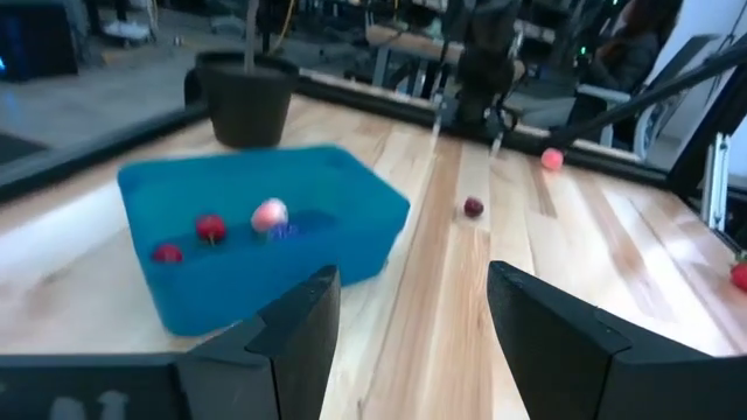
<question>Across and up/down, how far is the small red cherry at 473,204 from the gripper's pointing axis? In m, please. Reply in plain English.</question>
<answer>It's 0.100 m right and 0.085 m down in the gripper's frame.</answer>
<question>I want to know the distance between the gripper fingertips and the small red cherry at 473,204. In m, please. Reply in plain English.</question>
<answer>0.348 m in a straight line.</answer>
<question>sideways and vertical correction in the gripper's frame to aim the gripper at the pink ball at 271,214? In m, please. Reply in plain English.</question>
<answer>To line the gripper up with the pink ball at 271,214 in its own frame, it should move 0.101 m left and 0.055 m down.</answer>
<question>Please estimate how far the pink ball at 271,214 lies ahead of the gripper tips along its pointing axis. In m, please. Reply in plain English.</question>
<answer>0.207 m from the fingertips.</answer>
